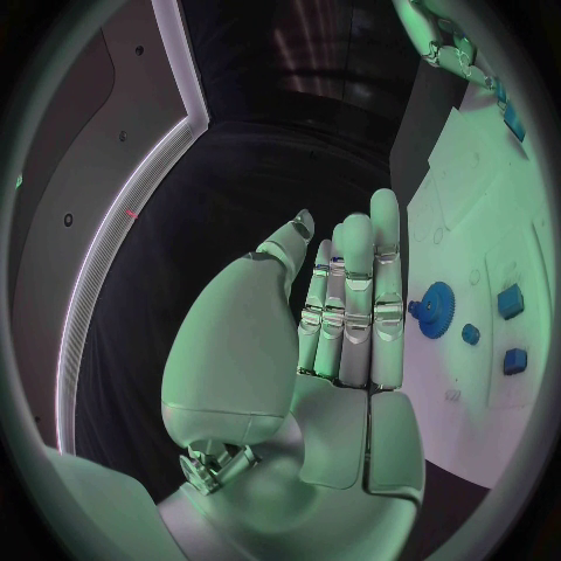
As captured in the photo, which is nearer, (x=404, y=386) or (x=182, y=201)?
(x=404, y=386)

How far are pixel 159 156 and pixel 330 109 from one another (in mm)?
1304

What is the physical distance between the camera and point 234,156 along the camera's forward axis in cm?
91.0

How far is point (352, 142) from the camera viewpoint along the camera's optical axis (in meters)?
0.85

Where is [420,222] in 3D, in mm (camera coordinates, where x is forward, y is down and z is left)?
(232, -93, -270)

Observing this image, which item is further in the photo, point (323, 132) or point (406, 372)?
point (323, 132)

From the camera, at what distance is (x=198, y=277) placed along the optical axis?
2.144 feet

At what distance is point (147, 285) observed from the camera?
0.67 m

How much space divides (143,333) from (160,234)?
47.1 centimetres

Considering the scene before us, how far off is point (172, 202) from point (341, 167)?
3.489ft

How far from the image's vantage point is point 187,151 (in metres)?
1.07

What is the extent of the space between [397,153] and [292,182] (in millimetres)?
509

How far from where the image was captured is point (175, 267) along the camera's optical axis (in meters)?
0.69

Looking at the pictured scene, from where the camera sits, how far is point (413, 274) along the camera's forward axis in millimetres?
227

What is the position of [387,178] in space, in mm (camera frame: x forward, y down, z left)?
(722, -478, -606)

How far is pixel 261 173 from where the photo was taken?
31.94 inches

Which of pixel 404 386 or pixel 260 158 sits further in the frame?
pixel 260 158

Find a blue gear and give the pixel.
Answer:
[436, 309]
